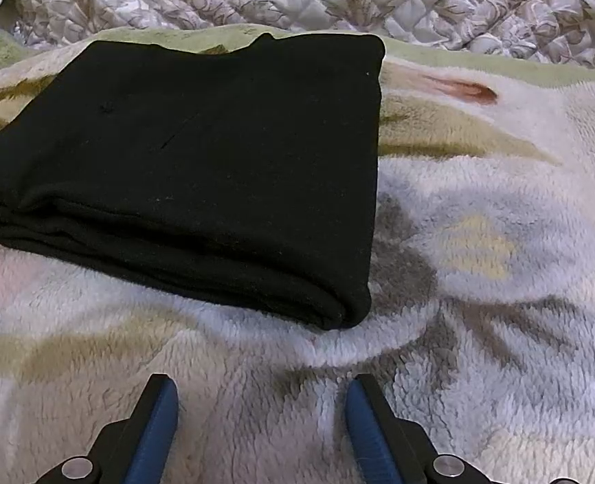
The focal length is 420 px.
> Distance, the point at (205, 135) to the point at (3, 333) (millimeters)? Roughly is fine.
Just about 119mm.
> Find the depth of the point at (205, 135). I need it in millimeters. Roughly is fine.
178mm, roughly.
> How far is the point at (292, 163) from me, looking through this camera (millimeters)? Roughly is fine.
Depth: 159mm.
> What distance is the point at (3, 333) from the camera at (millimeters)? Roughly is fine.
I'd estimate 133mm.
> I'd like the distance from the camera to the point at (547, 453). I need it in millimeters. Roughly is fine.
Estimated at 95mm.
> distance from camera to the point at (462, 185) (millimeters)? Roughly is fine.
The point at (462, 185) sits about 186mm away.
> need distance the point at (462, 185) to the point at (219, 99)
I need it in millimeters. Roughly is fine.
Just about 126mm.
